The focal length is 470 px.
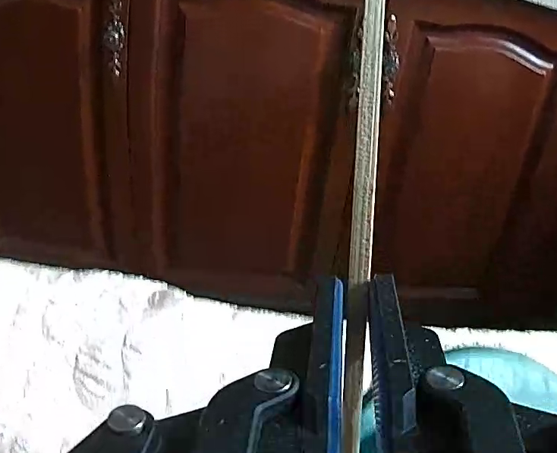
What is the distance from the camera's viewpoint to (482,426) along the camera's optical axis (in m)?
0.066

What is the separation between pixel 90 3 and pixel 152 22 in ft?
0.377

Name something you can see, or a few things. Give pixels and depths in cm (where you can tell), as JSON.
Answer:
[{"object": "cloth-covered table", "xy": [45, 370], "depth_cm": 23.8}, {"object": "teal glass cup", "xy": [520, 376]}, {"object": "long wooden chopstick", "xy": [368, 120]}]

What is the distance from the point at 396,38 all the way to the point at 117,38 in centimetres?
45.3

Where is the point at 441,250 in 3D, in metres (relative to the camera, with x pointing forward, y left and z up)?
(0.905, -0.327, -0.054)

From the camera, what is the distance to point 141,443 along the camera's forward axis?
71 millimetres

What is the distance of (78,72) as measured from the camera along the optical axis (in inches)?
28.46

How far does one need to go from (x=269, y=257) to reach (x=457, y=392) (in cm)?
85.9

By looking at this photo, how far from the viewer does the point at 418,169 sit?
80.0 centimetres

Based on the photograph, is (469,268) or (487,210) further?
(469,268)

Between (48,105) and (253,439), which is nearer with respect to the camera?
(253,439)

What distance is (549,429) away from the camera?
68 mm

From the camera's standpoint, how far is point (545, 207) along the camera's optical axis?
83.4cm

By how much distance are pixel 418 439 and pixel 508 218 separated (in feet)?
2.931

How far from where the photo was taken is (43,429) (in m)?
0.219

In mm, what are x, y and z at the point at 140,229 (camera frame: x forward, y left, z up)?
(908, 278, -11)

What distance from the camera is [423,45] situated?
672 mm

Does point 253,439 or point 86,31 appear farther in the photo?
point 86,31
